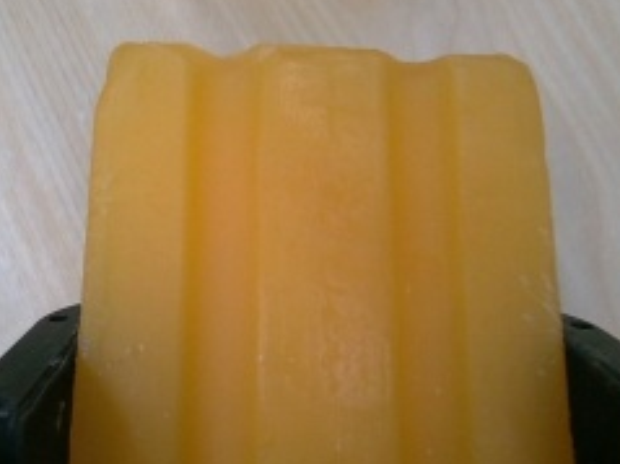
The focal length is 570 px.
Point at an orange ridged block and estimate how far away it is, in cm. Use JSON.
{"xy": [320, 444], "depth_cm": 7.4}
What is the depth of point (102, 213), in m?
0.081
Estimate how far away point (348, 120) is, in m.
0.083
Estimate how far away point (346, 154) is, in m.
0.082
